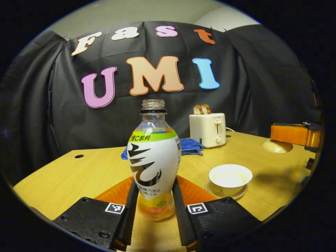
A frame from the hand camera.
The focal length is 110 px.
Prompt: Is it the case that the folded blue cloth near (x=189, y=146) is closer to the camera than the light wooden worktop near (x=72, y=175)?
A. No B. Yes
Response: A

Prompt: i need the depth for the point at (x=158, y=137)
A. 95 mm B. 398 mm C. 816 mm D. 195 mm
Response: A

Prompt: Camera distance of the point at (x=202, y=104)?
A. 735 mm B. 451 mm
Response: A

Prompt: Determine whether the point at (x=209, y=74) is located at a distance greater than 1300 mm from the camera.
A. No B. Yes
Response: A

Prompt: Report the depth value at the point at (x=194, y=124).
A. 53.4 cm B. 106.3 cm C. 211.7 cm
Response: A

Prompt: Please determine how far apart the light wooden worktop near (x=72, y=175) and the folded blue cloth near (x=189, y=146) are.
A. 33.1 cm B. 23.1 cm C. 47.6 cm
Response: C

